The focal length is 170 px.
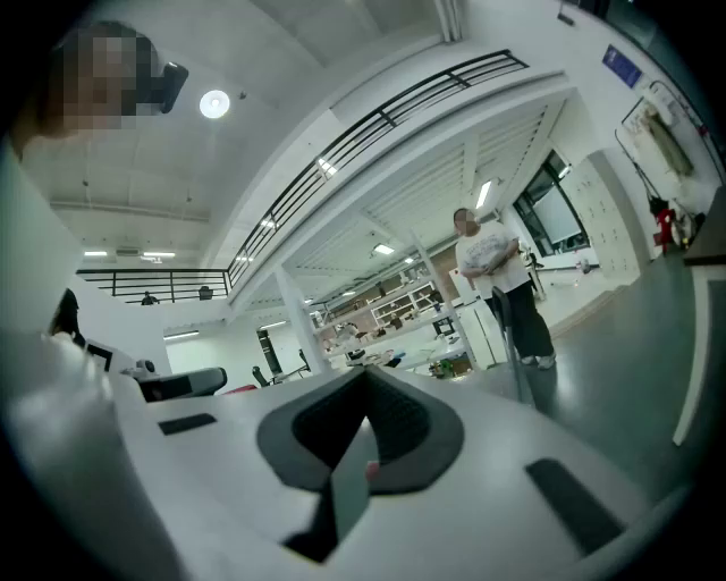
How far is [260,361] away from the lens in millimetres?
4862

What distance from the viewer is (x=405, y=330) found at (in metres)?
1.916

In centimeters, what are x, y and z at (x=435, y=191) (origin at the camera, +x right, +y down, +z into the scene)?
(132.2, -176.7, 285.1)

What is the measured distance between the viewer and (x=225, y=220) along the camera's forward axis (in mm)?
4029

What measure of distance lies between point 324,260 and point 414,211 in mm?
2281

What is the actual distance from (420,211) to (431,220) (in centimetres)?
80.4

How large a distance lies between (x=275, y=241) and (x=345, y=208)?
136.8cm

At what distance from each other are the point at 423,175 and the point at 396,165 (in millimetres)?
921

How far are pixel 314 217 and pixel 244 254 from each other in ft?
9.349

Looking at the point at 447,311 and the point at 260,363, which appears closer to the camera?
the point at 447,311

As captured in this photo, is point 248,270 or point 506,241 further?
point 248,270

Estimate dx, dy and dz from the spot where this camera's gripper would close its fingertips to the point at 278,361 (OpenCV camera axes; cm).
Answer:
(-357.5, 312.4, 622.5)

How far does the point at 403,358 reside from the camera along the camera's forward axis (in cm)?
217.9

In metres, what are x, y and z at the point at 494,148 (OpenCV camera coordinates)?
(2.205, -2.338, 2.020)

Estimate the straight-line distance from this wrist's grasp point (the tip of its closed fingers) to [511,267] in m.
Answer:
1.701

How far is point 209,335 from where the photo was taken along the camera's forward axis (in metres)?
3.918

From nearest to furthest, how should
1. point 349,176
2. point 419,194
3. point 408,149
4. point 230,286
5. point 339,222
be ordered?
1. point 408,149
2. point 349,176
3. point 339,222
4. point 419,194
5. point 230,286

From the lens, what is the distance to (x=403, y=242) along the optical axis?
4732mm

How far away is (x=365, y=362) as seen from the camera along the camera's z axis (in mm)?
2477

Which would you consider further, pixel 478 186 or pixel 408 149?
pixel 478 186

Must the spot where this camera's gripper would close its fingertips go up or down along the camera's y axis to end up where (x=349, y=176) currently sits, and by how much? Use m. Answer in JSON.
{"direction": "up", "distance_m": 1.390}

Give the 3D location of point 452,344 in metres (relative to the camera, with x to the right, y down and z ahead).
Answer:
(1.033, 0.702, 1.835)

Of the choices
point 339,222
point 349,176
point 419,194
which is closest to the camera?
point 349,176

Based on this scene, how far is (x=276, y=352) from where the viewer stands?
6.410m

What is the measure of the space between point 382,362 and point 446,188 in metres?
3.266

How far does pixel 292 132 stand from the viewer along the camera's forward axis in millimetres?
2748

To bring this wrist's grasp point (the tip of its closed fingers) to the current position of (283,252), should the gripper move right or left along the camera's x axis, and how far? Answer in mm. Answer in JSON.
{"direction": "left", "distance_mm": 1334}
